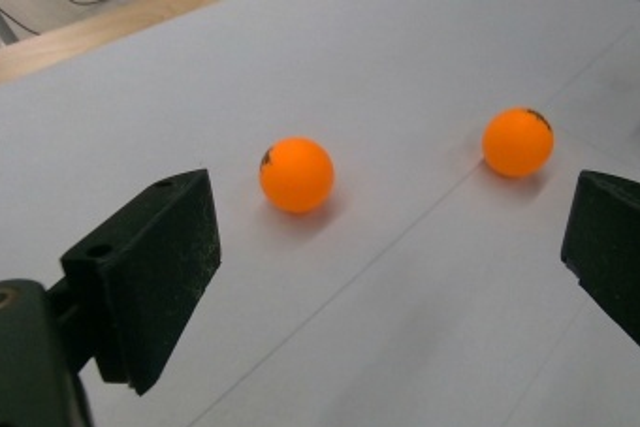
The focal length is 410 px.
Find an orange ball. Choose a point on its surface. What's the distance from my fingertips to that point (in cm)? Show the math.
Where the fingertips would meet: at (382, 208), depth ~ 10.8 cm
Orange ball: at (296, 170), depth ~ 20.5 cm
Forward = object depth - fingertip depth = 20.5 - 10.8 = 9.7 cm
Right of the fingertips ~ -3.9 cm
Down from the fingertips ~ -2.3 cm
Total distance = sqrt(forward**2 + right**2 + down**2) = sqrt(9.7**2 + (-3.9)**2 + (-2.3)**2) = 10.7 cm
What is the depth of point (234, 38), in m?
0.344
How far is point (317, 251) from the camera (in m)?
0.215
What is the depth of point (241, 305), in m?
0.195
